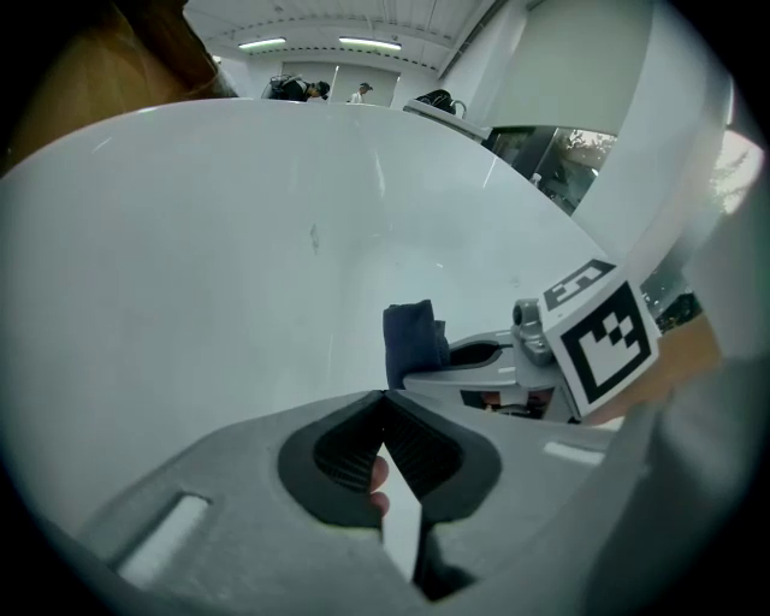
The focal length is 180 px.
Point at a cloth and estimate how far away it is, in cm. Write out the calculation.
Location: (414, 342)
Endpoints: (385, 348), (445, 339)
Apparent size = sqrt((445 - 385)^2 + (348 - 339)^2) = 61 px
True size ≈ 5.9 cm
Depth = focal length * true size / apparent size = 180 * 5.9 / 61 = 17.4 cm
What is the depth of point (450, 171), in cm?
63.3
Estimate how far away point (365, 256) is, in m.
0.702
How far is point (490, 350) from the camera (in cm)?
16.2
